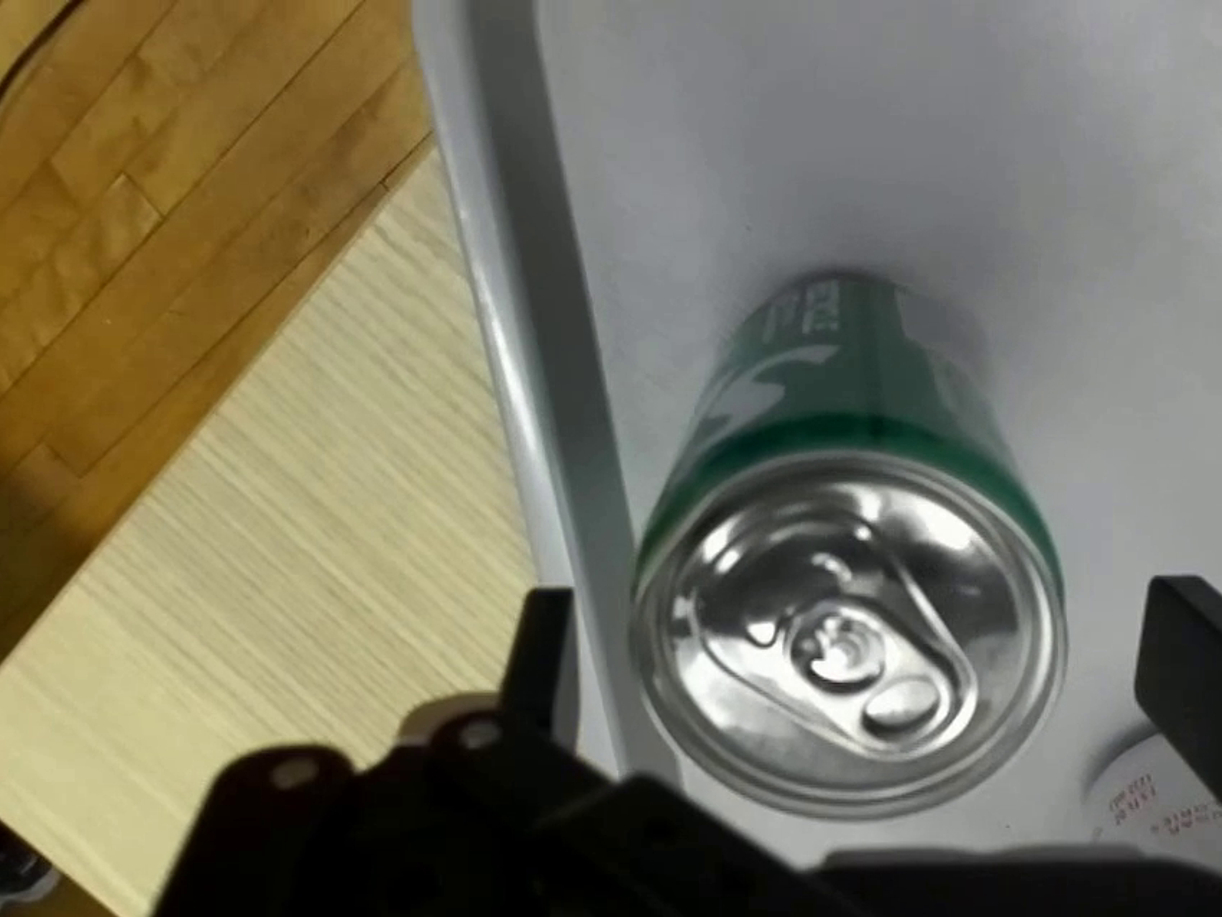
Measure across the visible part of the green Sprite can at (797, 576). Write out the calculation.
Real size ≈ 5.2 cm
Endpoints: (634, 653), (1016, 474)
Apparent size = √((1016 - 634)² + (653 - 474)²) = 422 px
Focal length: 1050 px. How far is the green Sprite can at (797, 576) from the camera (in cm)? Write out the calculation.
Depth = focal length · real size / apparent size = 1050 · 5.2 / 422 = 12.9 cm
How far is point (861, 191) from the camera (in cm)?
21.0
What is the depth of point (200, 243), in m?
1.069
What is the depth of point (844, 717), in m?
0.133
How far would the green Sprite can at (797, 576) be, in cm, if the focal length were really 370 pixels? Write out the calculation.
Depth = focal length · real size / apparent size = 370 · 5.2 / 422 = 4.6 cm
